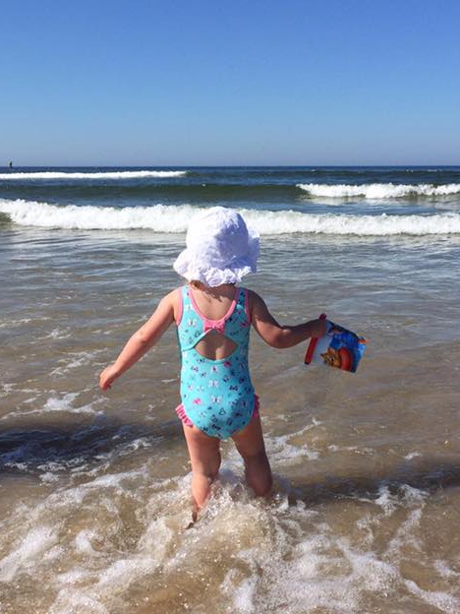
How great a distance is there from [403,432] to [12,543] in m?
2.63

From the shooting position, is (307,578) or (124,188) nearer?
(307,578)

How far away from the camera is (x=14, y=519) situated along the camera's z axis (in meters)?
3.43

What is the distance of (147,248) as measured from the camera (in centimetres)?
1374

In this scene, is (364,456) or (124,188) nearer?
(364,456)

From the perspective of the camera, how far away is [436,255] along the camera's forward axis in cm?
1196

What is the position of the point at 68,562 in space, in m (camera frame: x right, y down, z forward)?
(-0.77, 1.22, 3.04)

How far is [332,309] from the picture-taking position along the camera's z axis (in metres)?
7.68

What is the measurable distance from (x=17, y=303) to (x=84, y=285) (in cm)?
130

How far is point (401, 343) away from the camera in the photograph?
20.5 feet

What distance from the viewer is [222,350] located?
3214mm

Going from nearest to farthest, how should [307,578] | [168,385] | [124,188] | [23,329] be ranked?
[307,578]
[168,385]
[23,329]
[124,188]

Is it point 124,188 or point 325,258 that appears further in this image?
point 124,188

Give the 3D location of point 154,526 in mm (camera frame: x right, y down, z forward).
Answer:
(-395, 1165, 3311)

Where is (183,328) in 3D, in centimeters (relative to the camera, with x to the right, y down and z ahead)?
(-24, 11, 322)

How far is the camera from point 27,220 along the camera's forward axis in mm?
20768

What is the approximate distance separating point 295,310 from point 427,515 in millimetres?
4505

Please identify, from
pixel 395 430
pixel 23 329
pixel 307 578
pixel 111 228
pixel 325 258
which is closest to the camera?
pixel 307 578

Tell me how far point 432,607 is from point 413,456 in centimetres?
142

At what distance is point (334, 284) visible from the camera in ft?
30.1

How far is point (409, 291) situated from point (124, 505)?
6.10 meters

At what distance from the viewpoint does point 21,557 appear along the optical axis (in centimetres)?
309

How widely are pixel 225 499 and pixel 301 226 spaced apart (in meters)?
14.7
